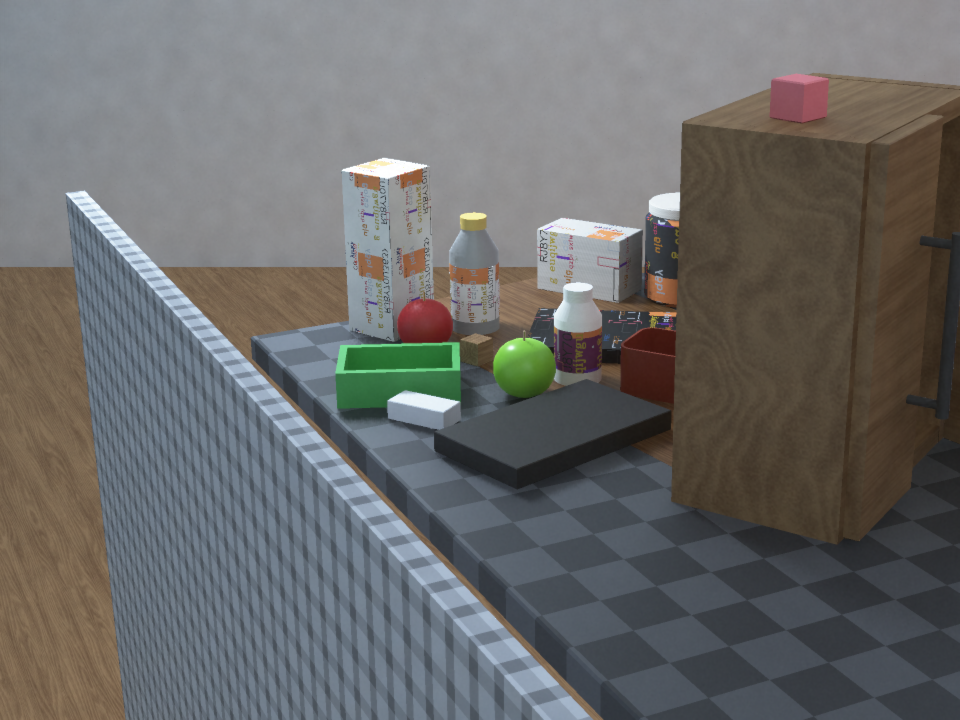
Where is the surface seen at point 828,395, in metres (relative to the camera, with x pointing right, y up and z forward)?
(0.277, -0.028, 1.221)

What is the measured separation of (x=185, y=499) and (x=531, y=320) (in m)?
0.592

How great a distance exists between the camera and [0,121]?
5190mm

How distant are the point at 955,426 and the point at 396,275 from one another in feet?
2.058

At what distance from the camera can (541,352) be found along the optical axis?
5.082 ft

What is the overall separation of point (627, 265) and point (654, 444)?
0.447 meters

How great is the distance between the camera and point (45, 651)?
294.3cm

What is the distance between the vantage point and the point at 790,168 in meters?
1.182

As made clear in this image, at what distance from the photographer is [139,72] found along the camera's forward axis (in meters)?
5.104

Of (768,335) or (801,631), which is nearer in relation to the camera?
(801,631)

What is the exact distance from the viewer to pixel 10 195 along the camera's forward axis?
5.279 metres

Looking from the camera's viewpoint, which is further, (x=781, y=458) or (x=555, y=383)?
(x=555, y=383)

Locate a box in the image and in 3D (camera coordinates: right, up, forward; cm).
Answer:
(386,242), at (-10.4, 13.0, 170.1)

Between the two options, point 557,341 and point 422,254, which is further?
point 422,254

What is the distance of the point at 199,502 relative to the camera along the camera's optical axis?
1281 mm

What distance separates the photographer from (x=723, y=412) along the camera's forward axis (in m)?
1.282

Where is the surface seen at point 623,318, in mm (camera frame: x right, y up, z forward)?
(164, 47, 1754)

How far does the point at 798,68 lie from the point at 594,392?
3.697 metres
